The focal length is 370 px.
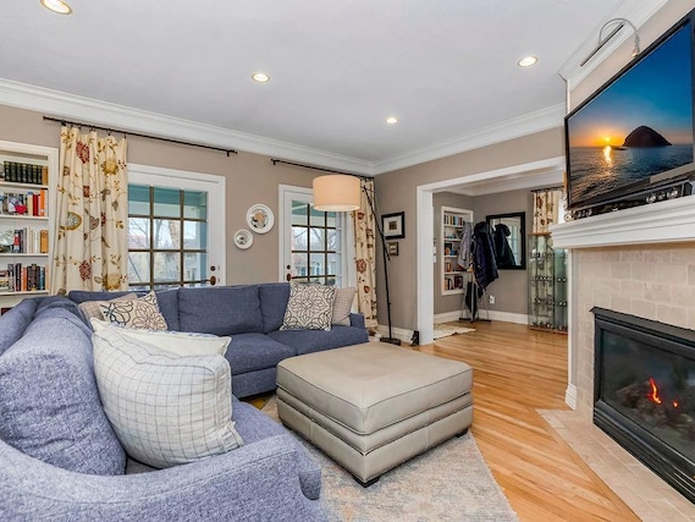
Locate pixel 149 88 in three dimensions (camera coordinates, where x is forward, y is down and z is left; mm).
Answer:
(2935, -1367, 1571)

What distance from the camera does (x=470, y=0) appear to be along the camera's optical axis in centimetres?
195

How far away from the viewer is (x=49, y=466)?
731 millimetres

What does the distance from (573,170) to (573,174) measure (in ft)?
0.08

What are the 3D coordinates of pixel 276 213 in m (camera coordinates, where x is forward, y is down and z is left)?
(4.37, -0.56, 0.84)

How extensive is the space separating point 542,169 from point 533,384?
6.57ft

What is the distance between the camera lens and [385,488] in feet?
5.84

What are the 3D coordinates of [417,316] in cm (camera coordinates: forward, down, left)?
(474, 71, -90)

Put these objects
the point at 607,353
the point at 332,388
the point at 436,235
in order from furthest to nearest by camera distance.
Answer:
1. the point at 436,235
2. the point at 607,353
3. the point at 332,388

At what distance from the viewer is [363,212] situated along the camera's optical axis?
513 cm

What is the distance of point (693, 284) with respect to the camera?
163 cm

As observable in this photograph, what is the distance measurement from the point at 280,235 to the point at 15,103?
252 cm

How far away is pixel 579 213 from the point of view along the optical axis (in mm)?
2444

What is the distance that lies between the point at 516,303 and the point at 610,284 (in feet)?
13.4

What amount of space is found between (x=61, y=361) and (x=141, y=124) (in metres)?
3.23

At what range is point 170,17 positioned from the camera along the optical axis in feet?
6.80

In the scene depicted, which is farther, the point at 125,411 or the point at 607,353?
the point at 607,353

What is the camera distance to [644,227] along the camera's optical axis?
1693 mm

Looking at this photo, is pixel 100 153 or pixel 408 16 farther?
pixel 100 153

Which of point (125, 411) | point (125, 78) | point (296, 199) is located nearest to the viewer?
point (125, 411)

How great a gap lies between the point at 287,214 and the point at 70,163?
2.12 m

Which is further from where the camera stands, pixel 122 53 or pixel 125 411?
pixel 122 53

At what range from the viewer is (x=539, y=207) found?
5702mm
